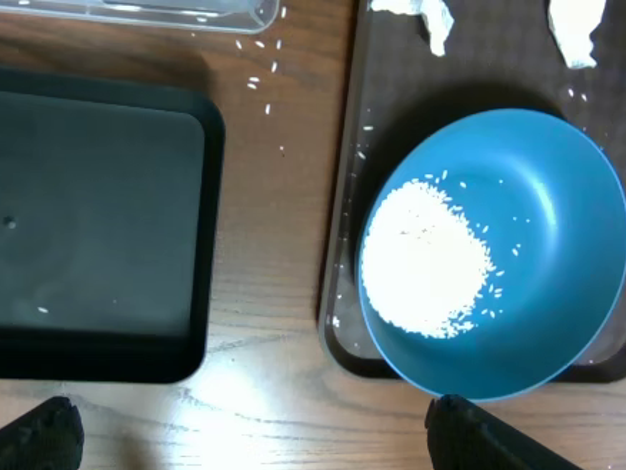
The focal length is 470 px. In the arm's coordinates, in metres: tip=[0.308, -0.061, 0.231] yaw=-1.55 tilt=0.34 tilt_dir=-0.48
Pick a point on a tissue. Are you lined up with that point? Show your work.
Tissue: at (439, 20)
Going straight down, the gripper lands at: (194, 252)
Offset right in the picture ≈ 0.168 m
Offset up in the picture ≈ 0.161 m
Picture right, in the arm's axes = (cos(yaw), sin(yaw)) = (cos(-1.55), sin(-1.55)) = (0.021, -1.000)
Picture up, in the arm's axes = (-sin(yaw), cos(yaw)) = (1.000, 0.021)
Move = offset right · picture right + offset up · picture up = 0.168 · (0.021, -1.000) + 0.161 · (1.000, 0.021) = (0.165, -0.165) m
Target = tip + move = (0.308, -0.061) + (0.165, -0.165) = (0.473, -0.226) m
Distance to move = √(0.165² + (-0.165)²) = 0.233 m
Lined up (within 0.02 m)? 0.233 ≥ 0.02, so no
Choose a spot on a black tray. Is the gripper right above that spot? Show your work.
Black tray: at (7, 187)
Going straight down, the gripper lands at: (194, 252)
Offset right in the picture ≈ -0.119 m
Offset up in the picture ≈ 0.043 m
Picture right, in the arm's axes = (cos(yaw), sin(yaw)) = (cos(-1.55), sin(-1.55)) = (0.021, -1.000)
Picture up, in the arm's axes = (-sin(yaw), cos(yaw)) = (1.000, 0.021)
Move = offset right · picture right + offset up · picture up = -0.119 · (0.021, -1.000) + 0.043 · (1.000, 0.021) = (0.041, 0.120) m
Target = tip + move = (0.308, -0.061) + (0.041, 0.120) = (0.349, 0.059) m
Distance to move = √(0.041² + 0.120²) = 0.127 m
Lined up (within 0.02 m)? 0.127 ≥ 0.02, so no
